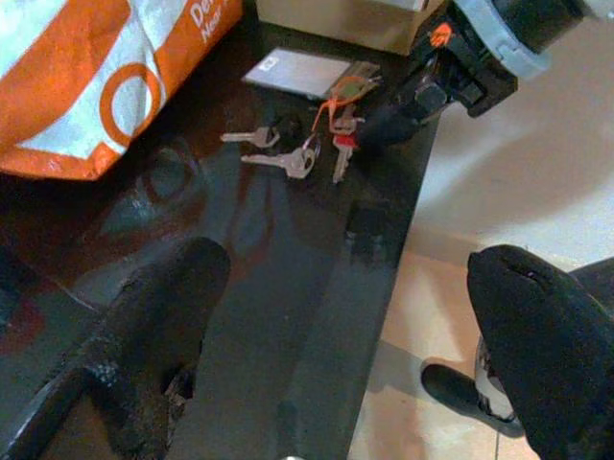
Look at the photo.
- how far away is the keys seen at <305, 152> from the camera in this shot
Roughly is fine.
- The depth is 270 millimeters.
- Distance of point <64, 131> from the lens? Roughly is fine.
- Point <64, 131> sits about 234 millimeters away.
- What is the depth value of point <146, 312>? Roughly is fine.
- It's roughly 65 millimeters from the lens.
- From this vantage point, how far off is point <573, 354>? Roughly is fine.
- Maybe 65 millimeters.
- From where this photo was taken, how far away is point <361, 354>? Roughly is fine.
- I'd say 200 millimeters.
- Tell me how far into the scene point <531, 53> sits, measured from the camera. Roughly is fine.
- It's 189 millimeters away.
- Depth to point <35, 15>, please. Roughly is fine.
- I'd estimate 198 millimeters.
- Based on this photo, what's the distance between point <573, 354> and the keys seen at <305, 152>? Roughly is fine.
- 223 millimeters
